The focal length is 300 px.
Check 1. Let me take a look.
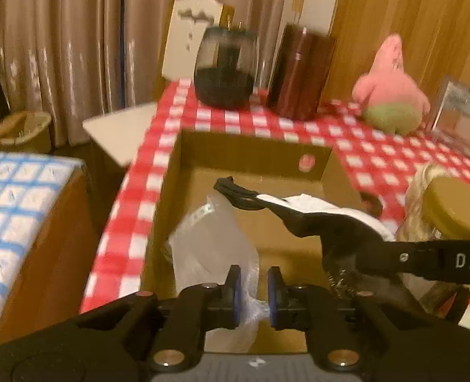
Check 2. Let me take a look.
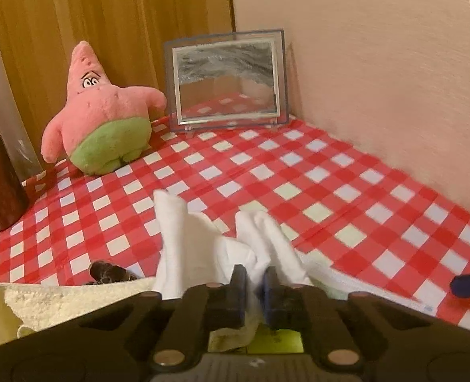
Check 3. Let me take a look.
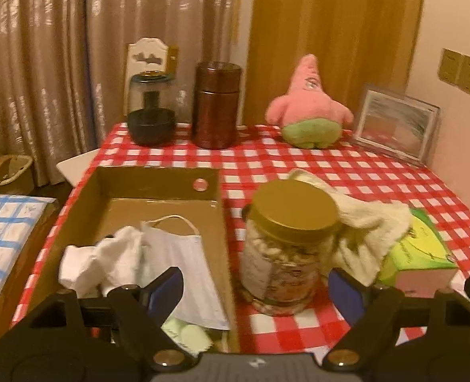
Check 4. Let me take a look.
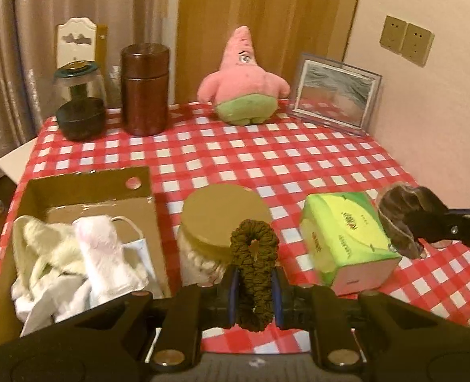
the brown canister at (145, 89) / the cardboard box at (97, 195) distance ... 0.255 metres
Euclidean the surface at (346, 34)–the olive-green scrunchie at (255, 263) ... 0.854 metres
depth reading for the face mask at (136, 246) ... 0.406 metres
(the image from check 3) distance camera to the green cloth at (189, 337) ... 0.267 metres
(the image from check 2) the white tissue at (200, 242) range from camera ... 0.157 metres
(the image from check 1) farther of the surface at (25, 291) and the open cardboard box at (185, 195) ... the surface at (25, 291)
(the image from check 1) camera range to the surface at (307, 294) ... 0.094 metres
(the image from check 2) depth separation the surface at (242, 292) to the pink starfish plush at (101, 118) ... 0.312 metres
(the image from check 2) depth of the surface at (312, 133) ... 0.492 metres
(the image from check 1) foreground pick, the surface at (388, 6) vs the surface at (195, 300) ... the surface at (195, 300)
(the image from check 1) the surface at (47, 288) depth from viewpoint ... 0.663 metres
